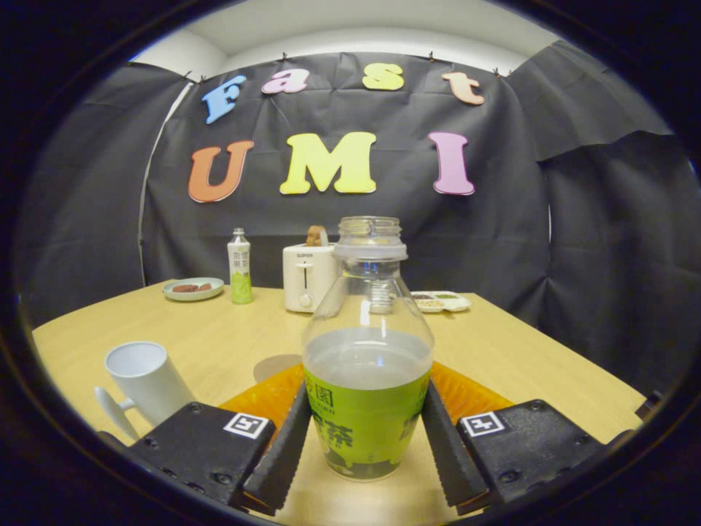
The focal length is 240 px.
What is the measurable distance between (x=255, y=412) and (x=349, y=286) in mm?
79

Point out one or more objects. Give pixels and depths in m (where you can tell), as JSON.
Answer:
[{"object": "small plate", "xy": [193, 288]}, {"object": "orange ribbed coaster", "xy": [267, 394], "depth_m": 0.092}, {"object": "white cup", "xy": [146, 380]}, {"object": "white toaster", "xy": [308, 276], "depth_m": 0.491}, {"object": "wooden table", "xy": [209, 337], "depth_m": 0.356}, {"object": "bottle", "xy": [367, 364], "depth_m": 0.080}]

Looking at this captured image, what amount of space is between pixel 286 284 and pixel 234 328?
162 mm

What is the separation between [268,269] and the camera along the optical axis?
797mm

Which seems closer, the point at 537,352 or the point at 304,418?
the point at 304,418

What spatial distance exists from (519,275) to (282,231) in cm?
90.3

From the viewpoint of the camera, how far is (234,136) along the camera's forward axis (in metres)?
0.767

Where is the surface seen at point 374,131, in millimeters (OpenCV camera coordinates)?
(79, -572, 758)

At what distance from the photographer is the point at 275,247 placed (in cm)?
79.1

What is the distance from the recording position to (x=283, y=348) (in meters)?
0.351

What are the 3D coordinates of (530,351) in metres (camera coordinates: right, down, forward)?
(0.296, 0.168, 0.277)

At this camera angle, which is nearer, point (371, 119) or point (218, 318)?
point (218, 318)

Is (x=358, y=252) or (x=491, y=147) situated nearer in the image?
(x=358, y=252)

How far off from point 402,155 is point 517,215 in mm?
509

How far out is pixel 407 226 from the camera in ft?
2.521

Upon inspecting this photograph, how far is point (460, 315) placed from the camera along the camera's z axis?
18.82 inches

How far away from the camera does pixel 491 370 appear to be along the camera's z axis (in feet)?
0.831

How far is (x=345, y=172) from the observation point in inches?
30.39
